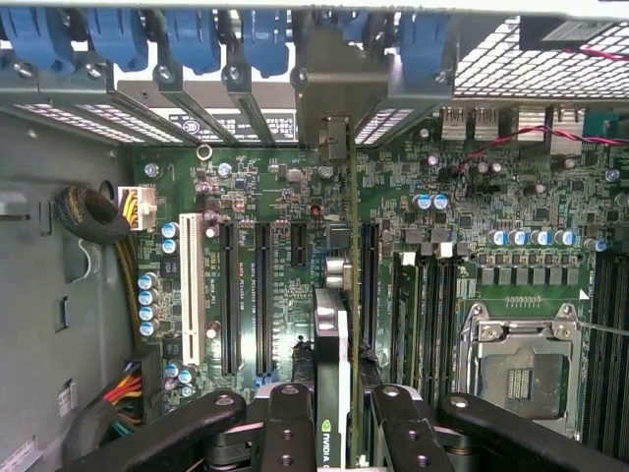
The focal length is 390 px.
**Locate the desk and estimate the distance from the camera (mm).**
There isn't a desk in this view.

**Locate the motherboard and estimate the distance from the camera (mm).**
x=472, y=197, 227 mm

**Where in the image can you see the processor socket?**
x=516, y=370

